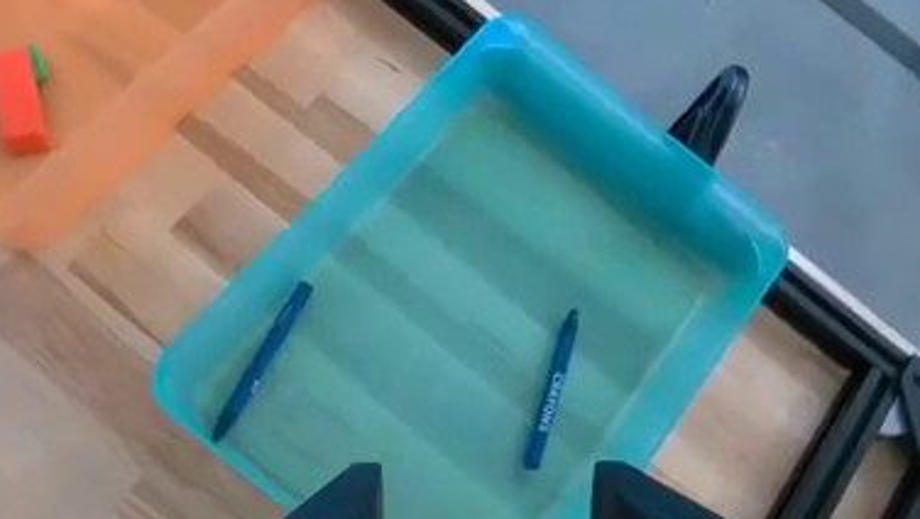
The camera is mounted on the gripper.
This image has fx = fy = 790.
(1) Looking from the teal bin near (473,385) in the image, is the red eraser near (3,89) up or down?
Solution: up
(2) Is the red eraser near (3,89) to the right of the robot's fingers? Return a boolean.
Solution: false
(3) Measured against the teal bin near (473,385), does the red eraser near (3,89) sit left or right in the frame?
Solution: left
